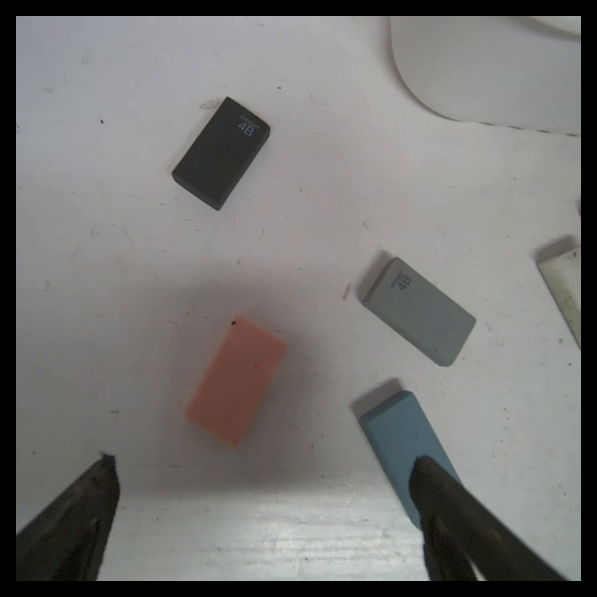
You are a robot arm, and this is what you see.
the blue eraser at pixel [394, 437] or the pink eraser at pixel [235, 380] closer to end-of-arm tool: The pink eraser
